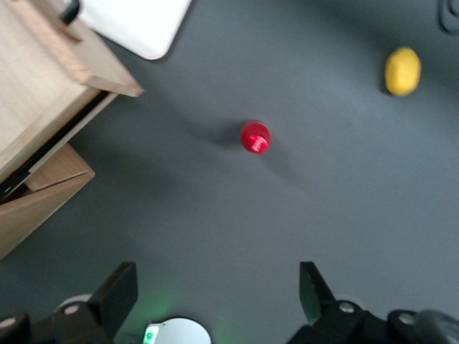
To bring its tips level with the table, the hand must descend 44.6 cm.
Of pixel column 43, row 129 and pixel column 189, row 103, pixel column 189, row 103 is lower.
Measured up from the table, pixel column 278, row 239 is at 0.0 cm.
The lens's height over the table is 58.4 cm.
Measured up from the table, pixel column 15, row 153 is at 28.4 cm.
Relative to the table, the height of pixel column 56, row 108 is 27.9 cm.
